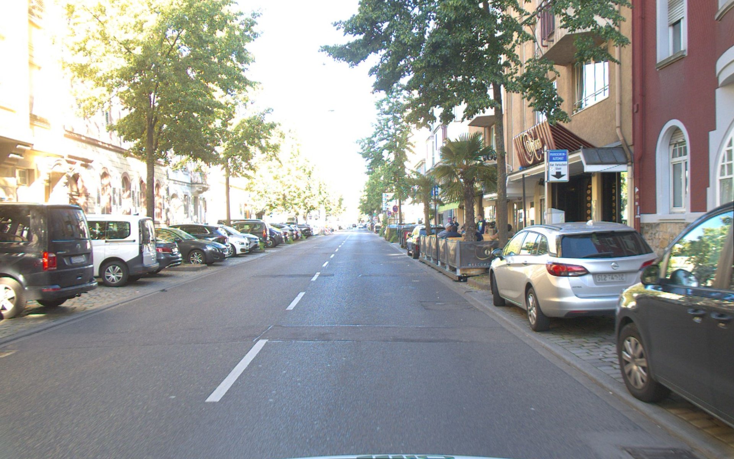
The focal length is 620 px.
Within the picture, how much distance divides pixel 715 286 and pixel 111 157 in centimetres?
3089

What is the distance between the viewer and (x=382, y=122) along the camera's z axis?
172ft

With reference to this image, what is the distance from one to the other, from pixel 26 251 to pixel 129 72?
9.14 meters

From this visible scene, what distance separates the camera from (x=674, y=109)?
14.4 m

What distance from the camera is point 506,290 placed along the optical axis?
11.0 meters

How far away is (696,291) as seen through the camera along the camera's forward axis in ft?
14.4

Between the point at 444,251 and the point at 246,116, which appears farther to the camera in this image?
the point at 246,116

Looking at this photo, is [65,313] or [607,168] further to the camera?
[607,168]

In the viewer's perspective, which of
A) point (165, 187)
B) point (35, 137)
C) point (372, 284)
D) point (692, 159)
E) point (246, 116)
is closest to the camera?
point (692, 159)

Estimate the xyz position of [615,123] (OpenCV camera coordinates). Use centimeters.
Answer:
(692, -278, 1763)

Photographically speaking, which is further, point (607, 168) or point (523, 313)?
point (607, 168)

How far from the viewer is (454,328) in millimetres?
8972

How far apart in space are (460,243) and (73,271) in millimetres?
9466

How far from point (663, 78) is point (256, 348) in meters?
12.2

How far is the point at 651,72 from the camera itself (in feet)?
51.1

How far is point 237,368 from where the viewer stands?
21.4 ft

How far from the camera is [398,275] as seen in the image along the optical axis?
18.4 m

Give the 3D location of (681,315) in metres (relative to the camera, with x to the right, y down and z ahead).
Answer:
(2.27, 0.63, 4.55)

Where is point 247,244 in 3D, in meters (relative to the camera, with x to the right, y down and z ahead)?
(-6.42, 0.91, 31.66)

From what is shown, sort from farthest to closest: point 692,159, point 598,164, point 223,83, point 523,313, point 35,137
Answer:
point 223,83
point 35,137
point 598,164
point 692,159
point 523,313

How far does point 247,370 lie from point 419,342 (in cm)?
242

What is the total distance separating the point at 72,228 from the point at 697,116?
12.9m

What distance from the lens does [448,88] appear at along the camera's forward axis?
667 inches
